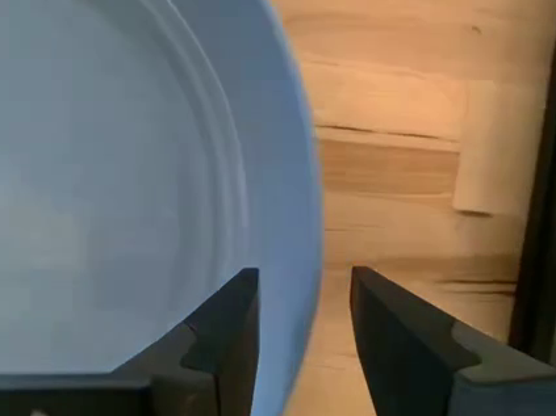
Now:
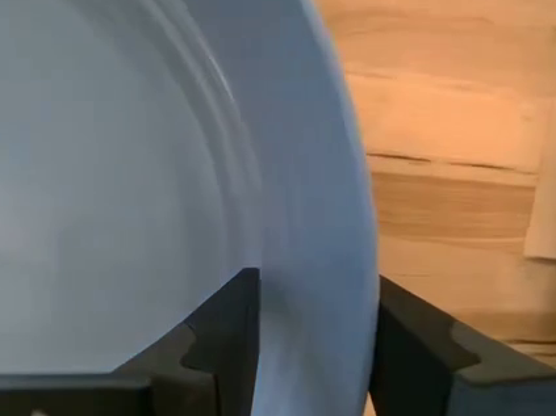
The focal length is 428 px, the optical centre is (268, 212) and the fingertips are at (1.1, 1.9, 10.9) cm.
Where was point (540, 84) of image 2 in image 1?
[459, 70]
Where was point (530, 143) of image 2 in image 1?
[453, 117]
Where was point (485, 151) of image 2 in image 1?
[418, 124]
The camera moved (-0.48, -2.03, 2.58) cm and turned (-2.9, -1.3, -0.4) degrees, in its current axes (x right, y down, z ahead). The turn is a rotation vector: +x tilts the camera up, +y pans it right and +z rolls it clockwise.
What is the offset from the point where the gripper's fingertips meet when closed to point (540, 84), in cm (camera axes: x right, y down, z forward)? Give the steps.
Match in image 1: (459, 70)
Lens distortion: small
With the camera's turn undone = (459, 70) rotated by (2.9, 1.3, 0.4) degrees = (476, 45)
Shift in x = 476 − 540 = -64 px
Pixels from centre = 476 − 268 = 208 px
Depth = (focal length × move right − pixels from centre × move ahead) ÷ shift = (428 × (-0.48) − 208 × 2.58) ÷ (-64) = (-205.44 − 536.64) ÷ (-64) = -742.08 ÷ (-64) = 11.6 cm
Right of the camera = (x − centre x) × depth ÷ focal length = (540 − 268) × 11.6 ÷ 428 = 7.4 cm
Down from the camera = (y − centre y) × depth ÷ focal length = (84 − 212) × 11.6 ÷ 428 = -3.5 cm
Offset = (right, down, depth) − fingertips = (7.4, -3.5, 11.6) − (1.1, 1.9, 10.9) = (6.3, -5.4, 0.7) cm
Would the fingertips close on that exact spot? no
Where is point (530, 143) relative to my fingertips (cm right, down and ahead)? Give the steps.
Match in image 1: (453, 117)
Lens distortion: small
With the camera's turn undone = (453, 117) rotated by (2.9, 1.3, 0.4) degrees = (468, 94)
Shift in x = 468 − 530 = -62 px
Pixels from centre = 468 − 268 = 200 px
Depth = (focal length × move right − pixels from centre × move ahead) ÷ shift = (428 × (-0.48) − 200 × 2.58) ÷ (-62) = (-205.44 − 516) ÷ (-62) = -721.44 ÷ (-62) = 11.6 cm
Right of the camera = (x − centre x) × depth ÷ focal length = (530 − 268) × 11.6 ÷ 428 = 7.1 cm
Down from the camera = (y − centre y) × depth ÷ focal length = (143 − 212) × 11.6 ÷ 428 = -1.9 cm
Offset = (right, down, depth) − fingertips = (7.1, -1.9, 11.6) − (1.1, 1.9, 10.9) = (6.0, -3.8, 0.7) cm
Would the fingertips close on that exact spot? no
